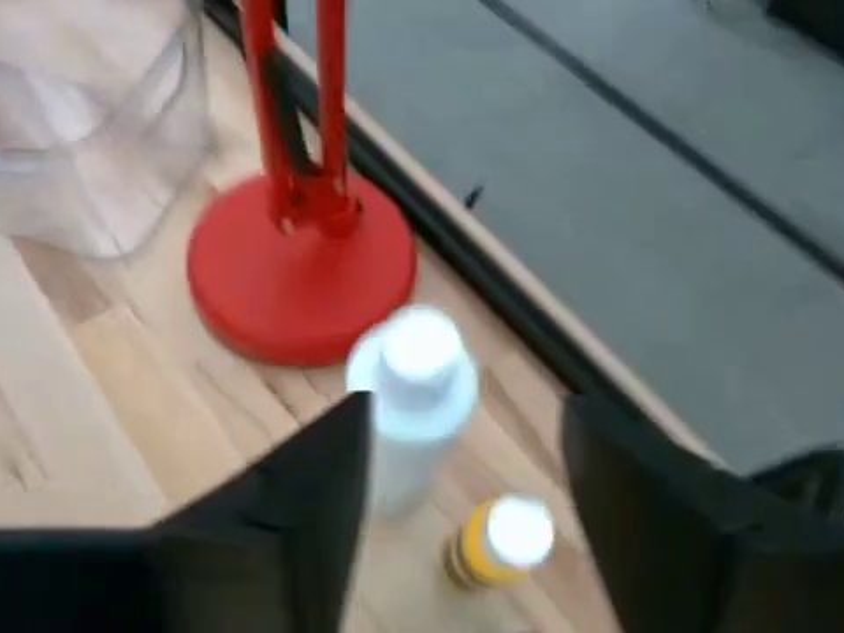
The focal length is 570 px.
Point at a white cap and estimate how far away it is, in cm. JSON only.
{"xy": [523, 526], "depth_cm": 22.5}
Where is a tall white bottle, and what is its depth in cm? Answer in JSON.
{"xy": [412, 366], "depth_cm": 19.2}
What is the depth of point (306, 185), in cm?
30.6
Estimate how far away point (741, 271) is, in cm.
157.5
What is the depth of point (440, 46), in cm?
192.2
